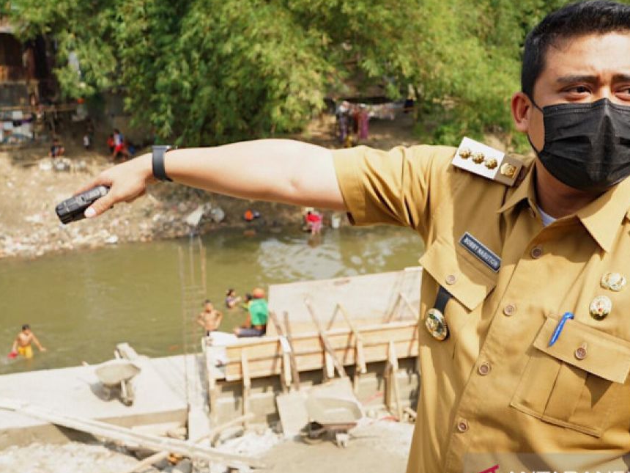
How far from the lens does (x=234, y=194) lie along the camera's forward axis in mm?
1751

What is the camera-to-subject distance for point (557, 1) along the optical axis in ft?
70.9

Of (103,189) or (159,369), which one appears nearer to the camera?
(103,189)

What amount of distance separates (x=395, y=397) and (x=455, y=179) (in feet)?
22.8

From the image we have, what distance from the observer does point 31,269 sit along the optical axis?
1498 centimetres

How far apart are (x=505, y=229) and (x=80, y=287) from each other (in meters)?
13.5

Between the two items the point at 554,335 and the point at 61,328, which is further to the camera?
the point at 61,328

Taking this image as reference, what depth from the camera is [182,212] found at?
17346mm

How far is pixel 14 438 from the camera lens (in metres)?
7.45

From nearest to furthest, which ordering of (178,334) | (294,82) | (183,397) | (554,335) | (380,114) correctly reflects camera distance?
(554,335)
(183,397)
(178,334)
(294,82)
(380,114)

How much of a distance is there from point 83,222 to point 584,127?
16.7 m

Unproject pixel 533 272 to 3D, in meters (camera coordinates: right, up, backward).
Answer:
(0.48, -0.08, -1.50)

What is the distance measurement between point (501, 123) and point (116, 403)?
1304 cm

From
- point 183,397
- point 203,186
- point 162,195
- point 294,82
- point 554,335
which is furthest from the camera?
point 162,195

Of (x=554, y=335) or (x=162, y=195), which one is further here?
(x=162, y=195)

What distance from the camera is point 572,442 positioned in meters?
1.44

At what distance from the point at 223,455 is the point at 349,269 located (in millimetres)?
8349

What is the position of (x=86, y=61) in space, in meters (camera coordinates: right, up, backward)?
(-5.66, 4.33, -16.98)

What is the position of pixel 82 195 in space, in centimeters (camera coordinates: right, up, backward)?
(-59, 10, -174)

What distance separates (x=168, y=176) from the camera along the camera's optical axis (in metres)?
1.78

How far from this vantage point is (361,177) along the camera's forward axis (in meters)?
1.68

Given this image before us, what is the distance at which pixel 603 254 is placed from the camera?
4.76 ft

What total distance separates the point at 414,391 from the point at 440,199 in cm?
713
